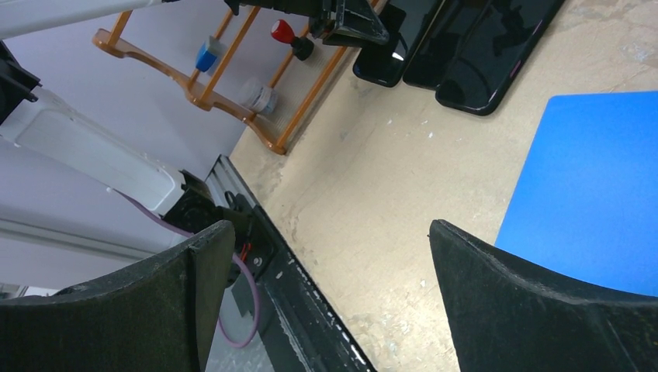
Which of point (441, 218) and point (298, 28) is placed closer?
point (441, 218)

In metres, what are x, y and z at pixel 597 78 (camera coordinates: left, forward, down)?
(-0.218, 0.278, -0.094)

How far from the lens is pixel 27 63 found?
0.56 meters

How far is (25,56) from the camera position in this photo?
55.9 cm

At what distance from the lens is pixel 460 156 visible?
0.35m

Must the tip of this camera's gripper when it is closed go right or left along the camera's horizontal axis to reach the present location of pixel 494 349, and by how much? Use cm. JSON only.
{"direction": "right", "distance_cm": 4.4}

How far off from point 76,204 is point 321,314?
60.7 cm

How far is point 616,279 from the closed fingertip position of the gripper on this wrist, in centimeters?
21.0

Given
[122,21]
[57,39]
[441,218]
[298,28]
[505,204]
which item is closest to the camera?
[505,204]

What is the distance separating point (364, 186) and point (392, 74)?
0.16 meters

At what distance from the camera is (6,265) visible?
25.96 inches

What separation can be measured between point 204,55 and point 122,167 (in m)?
0.23

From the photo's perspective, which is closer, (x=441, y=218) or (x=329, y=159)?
(x=441, y=218)

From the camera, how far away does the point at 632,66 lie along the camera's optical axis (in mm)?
263

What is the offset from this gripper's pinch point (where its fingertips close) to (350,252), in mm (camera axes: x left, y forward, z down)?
(-20, 260, 58)

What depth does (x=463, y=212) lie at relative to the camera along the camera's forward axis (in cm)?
32.2

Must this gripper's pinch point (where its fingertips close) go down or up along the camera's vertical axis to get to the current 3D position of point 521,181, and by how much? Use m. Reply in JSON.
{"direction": "up", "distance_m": 0.024}

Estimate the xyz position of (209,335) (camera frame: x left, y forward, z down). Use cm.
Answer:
(4.5, 12.0, 5.2)

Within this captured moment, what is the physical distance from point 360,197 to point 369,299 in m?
0.13

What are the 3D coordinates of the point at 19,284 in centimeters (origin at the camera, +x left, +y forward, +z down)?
(65.1, 68.8, 19.1)

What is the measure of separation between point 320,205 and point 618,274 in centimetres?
33.6

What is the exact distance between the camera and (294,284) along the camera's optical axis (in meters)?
0.46

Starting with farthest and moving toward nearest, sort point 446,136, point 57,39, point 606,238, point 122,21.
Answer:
point 57,39, point 122,21, point 446,136, point 606,238

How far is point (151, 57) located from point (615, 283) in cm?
66.6

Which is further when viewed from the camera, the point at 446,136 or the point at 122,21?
the point at 122,21

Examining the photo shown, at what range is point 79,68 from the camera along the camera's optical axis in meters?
0.60

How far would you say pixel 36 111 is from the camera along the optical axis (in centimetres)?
36.0
